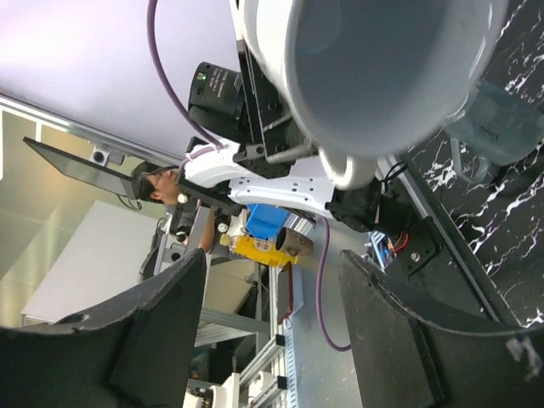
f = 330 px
Suppose something hits the handle near (478, 178) on the side opposite the mug near (371, 74). Does the handle near (478, 178) move right or left in the image?
left
Moving straight at a fixed speed, which of the handle near (478, 178) or the mug near (371, 74) would take the camera fewer seconds to touch?
the mug
Which way does the handle near (478, 178) travel if it's shoved inward, toward the photo's middle, right or left?
left
Assuming identical actual sizes, which would cover more pixels: the mug near (371, 74) or the handle near (478, 178)?
the mug
